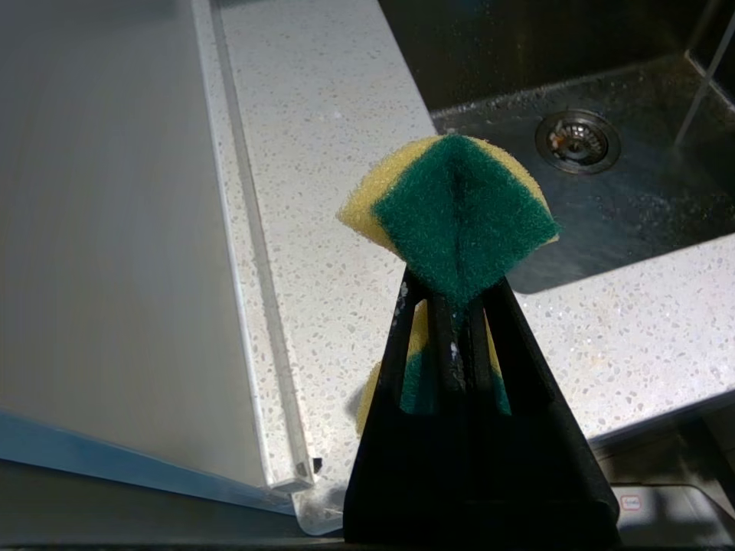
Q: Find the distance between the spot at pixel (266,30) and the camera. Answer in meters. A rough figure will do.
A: 0.50 meters
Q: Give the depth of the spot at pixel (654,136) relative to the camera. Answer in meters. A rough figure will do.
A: 0.67 meters
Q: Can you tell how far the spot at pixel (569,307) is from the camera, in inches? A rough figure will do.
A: 13 inches
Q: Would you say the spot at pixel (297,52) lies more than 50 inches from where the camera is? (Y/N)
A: N
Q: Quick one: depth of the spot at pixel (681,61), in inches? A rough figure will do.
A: 28 inches
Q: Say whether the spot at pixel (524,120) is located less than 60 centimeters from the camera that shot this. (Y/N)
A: N
